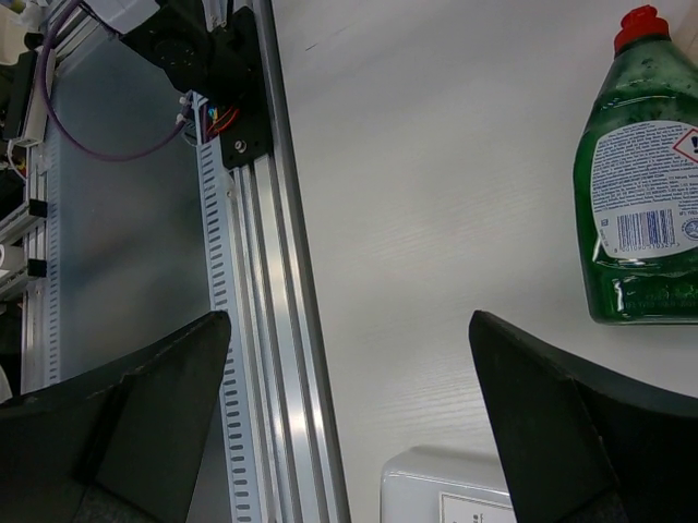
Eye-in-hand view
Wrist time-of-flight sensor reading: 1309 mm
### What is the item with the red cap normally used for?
Holding liquid, probably detergent

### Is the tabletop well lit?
Yes, the tabletop is evenly and clearly lit.

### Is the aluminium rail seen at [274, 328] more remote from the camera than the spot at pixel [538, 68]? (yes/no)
yes

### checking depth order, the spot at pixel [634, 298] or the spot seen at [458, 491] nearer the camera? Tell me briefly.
It's the spot at pixel [634, 298].

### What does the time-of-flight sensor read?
1309 mm

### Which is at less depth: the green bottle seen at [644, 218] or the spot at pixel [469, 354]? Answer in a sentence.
The green bottle seen at [644, 218] is closer to the camera.

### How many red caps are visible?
There is one red cap.

